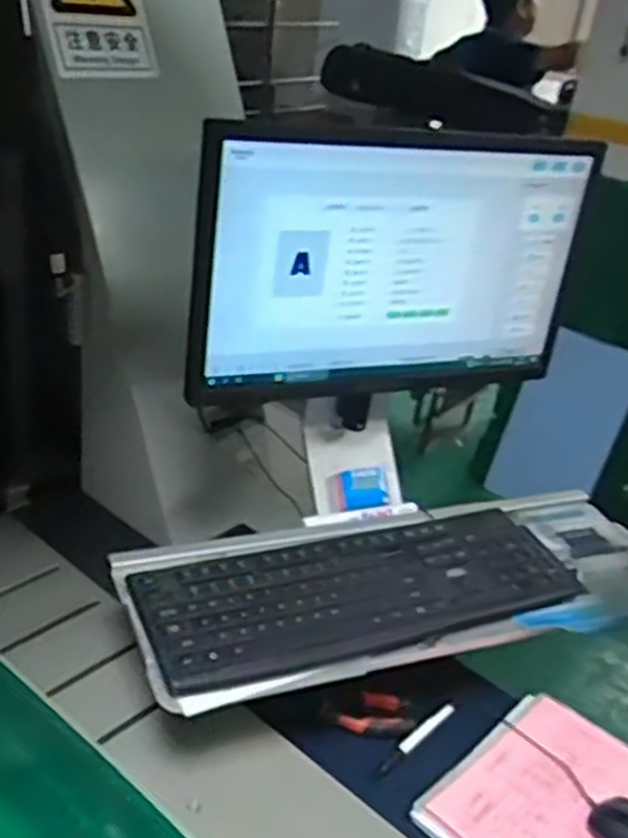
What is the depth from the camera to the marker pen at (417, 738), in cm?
81.5
